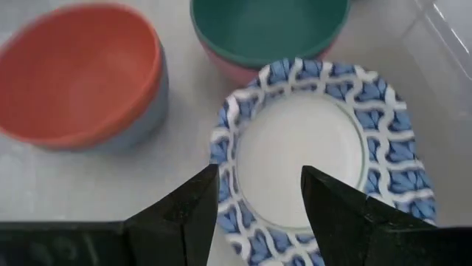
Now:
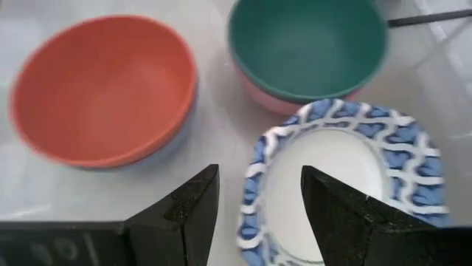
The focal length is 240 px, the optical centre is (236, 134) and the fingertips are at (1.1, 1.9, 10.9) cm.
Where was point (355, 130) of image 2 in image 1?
[324, 93]
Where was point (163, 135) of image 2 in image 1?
[129, 107]
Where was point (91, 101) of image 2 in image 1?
[66, 89]
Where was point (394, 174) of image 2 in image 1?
[369, 133]
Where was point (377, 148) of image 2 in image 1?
[350, 110]
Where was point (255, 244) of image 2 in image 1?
[226, 208]
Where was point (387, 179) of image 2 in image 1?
[364, 141]
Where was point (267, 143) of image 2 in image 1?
[228, 108]
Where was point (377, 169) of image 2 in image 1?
[354, 132]
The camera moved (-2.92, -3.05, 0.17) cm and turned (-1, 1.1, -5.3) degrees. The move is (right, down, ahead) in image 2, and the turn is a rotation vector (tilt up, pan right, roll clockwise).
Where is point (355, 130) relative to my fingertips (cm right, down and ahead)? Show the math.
Same point in image 1: (324, 93)
Lens distortion: small
With the camera's turn undone = (324, 93) rotated by (1, -1.1, 5.3) degrees = (323, 97)
Parallax in y = 97 − 130 = -33 px
Pixels from centre = 97 − 134 = -37 px
Depth = (focal length × move down − pixels from centre × move ahead) / parallax = (240 × (-3.05) − (-37) × 0.17) / (-33) = (-732 − (-6.29)) / (-33) = -725.71 / (-33) = 22.0 cm
Right of the camera = (x − centre x) × depth / focal length = (355 − 236) × 22.0 / 240 = 10.9 cm
Down from the camera = (y − centre y) × depth / focal length = (130 − 134) × 22.0 / 240 = -0.4 cm
From the fingertips = (right, down, depth) − fingertips = (10.9, -0.4, 22.0) − (1.1, 1.9, 10.9) = (9.8, -2.3, 11.1) cm
Between the fingers? no
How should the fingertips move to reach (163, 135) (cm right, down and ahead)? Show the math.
Same point in image 1: (129, 107)
Lens distortion: small
With the camera's turn undone = (129, 107) rotated by (1, -1.1, 5.3) degrees = (126, 92)
Parallax in y = 92 − 135 = -43 px
Pixels from centre = 92 − 134 = -42 px
Depth = (focal length × move down − pixels from centre × move ahead) / parallax = (240 × (-3.05) − (-42) × 0.17) / (-43) = (-732 − (-7.14)) / (-43) = -724.86 / (-43) = 16.9 cm
Right of the camera = (x − centre x) × depth / focal length = (163 − 236) × 16.9 / 240 = -5.1 cm
Down from the camera = (y − centre y) × depth / focal length = (135 − 134) × 16.9 / 240 = 0.1 cm
From the fingertips = (right, down, depth) − fingertips = (-5.1, 0.1, 16.9) − (1.1, 1.9, 10.9) = (-6.2, -1.8, 6.0) cm
Between the fingers? no
